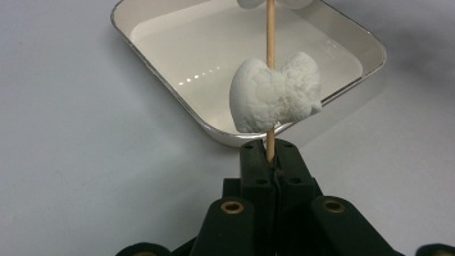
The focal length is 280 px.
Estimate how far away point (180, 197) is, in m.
0.137
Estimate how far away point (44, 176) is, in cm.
13.6
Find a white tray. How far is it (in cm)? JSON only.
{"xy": [192, 37], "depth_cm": 20.4}
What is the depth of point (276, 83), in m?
0.091
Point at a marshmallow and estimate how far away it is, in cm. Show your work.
Location: (274, 96)
Opposite edges: (230, 99), (319, 87)
Size in the image = √((319 - 230)² + (99 - 87)²) = 90 px
Real size ≈ 3.0 cm
Distance = focal length · real size / size in the image = 280 · 3.0 / 90 = 9.3 cm
